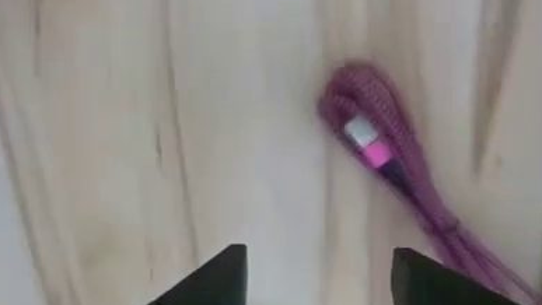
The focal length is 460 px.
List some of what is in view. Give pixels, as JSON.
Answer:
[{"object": "magenta USB cable", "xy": [380, 143]}]

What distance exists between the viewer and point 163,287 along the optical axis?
0.210 meters

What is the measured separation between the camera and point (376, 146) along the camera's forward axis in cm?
18.6

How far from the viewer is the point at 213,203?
20.0cm

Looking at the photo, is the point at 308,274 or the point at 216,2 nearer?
the point at 216,2

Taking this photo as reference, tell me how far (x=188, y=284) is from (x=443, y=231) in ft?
0.491

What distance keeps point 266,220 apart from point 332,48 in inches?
3.11

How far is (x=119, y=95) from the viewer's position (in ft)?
0.607

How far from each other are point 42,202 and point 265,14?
0.400ft

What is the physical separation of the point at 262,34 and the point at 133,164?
2.98 inches

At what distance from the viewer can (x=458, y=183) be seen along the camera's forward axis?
204 mm

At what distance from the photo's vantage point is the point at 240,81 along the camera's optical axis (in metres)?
0.187

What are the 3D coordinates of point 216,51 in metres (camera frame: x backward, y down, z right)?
(-0.183, -0.040, -0.021)

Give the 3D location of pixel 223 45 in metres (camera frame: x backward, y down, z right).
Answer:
(-0.182, -0.042, -0.019)

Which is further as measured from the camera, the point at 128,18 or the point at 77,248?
the point at 77,248

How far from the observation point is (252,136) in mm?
193

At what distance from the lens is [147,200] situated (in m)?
0.198
